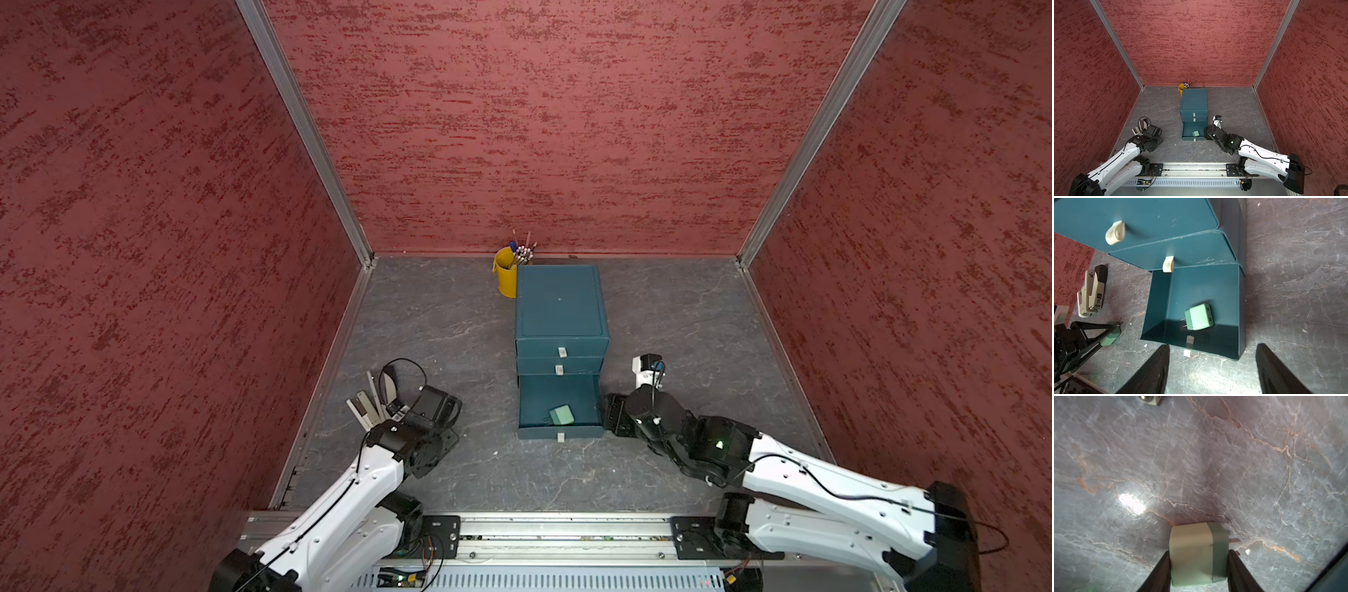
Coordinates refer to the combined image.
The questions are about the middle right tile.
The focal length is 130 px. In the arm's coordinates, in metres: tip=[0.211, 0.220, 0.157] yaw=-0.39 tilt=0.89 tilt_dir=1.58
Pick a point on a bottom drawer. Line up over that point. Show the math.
Bottom drawer: at (1208, 289)
Spot straight below the gripper: (1242, 340)
Offset right in the image ~ -0.073 m
Offset up in the image ~ 0.087 m
Image right, in the arm's axes = (cos(yaw), sin(yaw)) = (cos(-0.39), sin(-0.39)) = (0.925, -0.380)
Image up, in the arm's axes = (-sin(yaw), cos(yaw)) = (0.380, 0.925)
Move = offset right * image right + offset up * image up = -0.073 * (0.925, -0.380) + 0.087 * (0.380, 0.925) = (-0.034, 0.108) m
Goal = tip + move = (0.211, 0.220) + (-0.034, 0.108) = (0.177, 0.328) m
Length of the move = sqrt((-0.034)**2 + 0.108**2) = 0.113 m
Lined up already (within 0.02 m)? 0.113 >= 0.02, so no
